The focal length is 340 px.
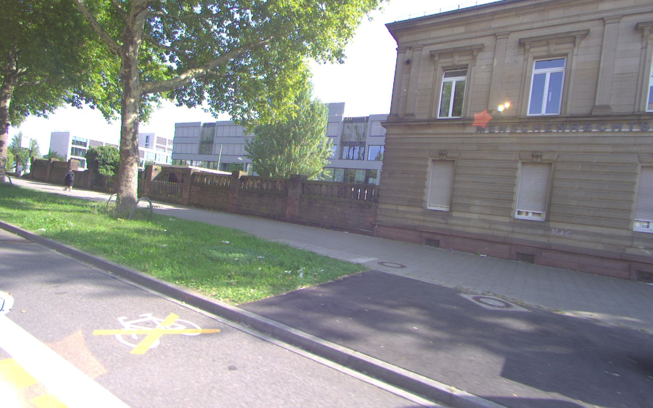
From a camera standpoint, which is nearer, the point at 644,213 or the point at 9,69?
the point at 644,213

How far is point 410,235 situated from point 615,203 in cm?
713

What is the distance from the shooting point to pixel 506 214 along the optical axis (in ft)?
42.7

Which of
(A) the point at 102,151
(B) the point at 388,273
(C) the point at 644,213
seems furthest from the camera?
(A) the point at 102,151

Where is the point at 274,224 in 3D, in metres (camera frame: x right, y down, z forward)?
(-2.63, 0.54, 16.64)

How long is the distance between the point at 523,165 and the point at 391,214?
5.59 meters

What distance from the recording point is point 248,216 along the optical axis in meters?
19.7

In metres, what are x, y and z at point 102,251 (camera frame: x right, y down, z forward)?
(-4.31, 0.70, 6.42)

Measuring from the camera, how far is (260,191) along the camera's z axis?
19871mm

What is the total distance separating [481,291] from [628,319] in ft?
8.26

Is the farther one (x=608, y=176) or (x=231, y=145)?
(x=231, y=145)

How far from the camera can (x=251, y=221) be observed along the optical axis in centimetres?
1676

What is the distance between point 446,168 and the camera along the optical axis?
47.8 ft

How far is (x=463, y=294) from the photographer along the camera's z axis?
6.77 m

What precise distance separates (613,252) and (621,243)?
38cm

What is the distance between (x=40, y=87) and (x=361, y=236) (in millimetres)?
26843

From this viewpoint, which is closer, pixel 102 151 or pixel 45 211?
pixel 45 211

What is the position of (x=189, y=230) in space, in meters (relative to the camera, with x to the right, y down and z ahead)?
(-4.31, 0.50, 10.47)

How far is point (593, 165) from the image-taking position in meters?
11.7

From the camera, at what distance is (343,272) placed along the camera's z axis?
7.10 meters

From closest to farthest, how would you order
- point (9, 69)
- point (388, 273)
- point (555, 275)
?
point (388, 273) < point (555, 275) < point (9, 69)

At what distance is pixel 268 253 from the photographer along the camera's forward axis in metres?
7.69

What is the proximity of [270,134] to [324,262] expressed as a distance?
27916 mm
